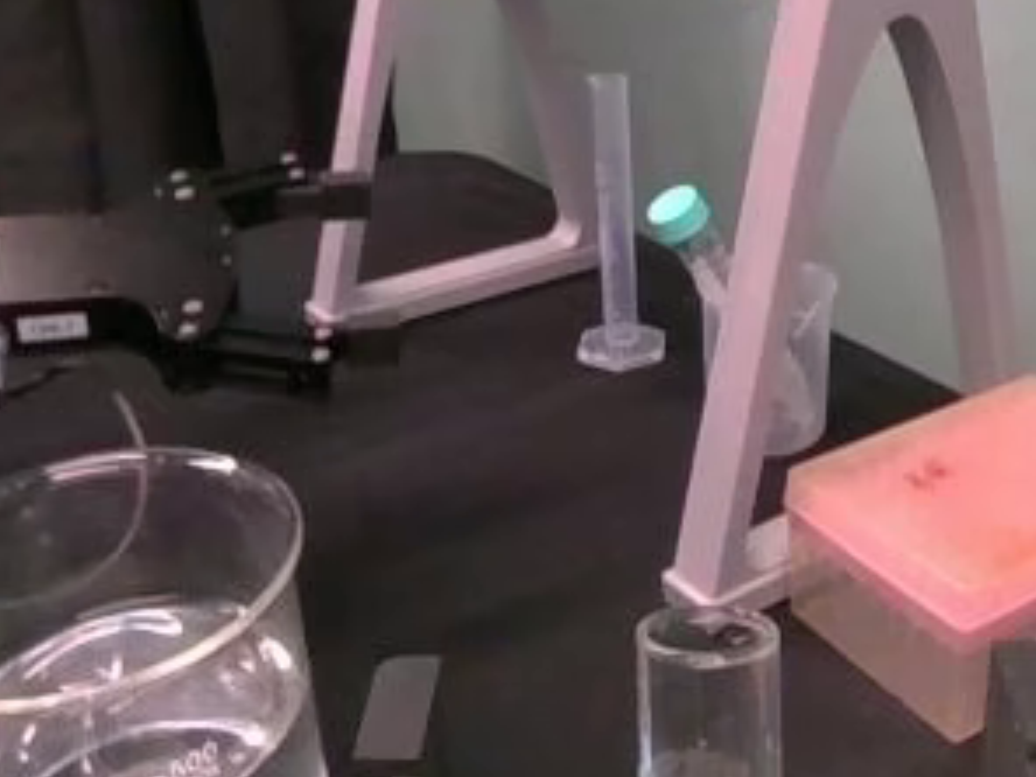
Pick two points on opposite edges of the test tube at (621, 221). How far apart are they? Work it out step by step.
Actual size ≈ 13.8 cm
Edge pixels: (621, 75), (621, 372)
Size in the image = 372 − 75 = 297 px
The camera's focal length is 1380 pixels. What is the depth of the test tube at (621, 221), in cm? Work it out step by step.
Distance = focal length × actual size / size in the image = 1380 × 13.8 / 297 = 64.1 cm
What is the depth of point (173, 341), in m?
0.43
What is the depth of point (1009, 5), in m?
0.87
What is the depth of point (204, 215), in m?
0.48
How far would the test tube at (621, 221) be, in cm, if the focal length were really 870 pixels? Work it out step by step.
Distance = focal length × actual size / size in the image = 870 × 13.8 / 297 = 40.4 cm
